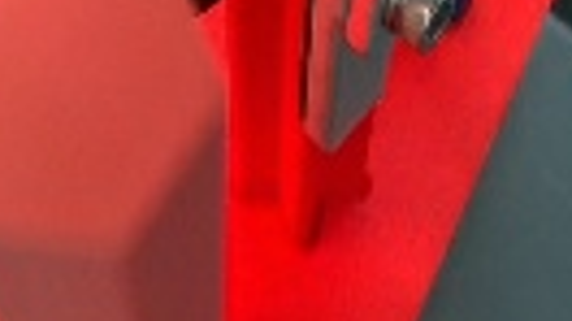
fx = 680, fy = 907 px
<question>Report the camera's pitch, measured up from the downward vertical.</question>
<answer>35 degrees</answer>
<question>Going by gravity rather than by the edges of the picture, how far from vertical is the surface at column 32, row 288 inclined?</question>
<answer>1 degree</answer>
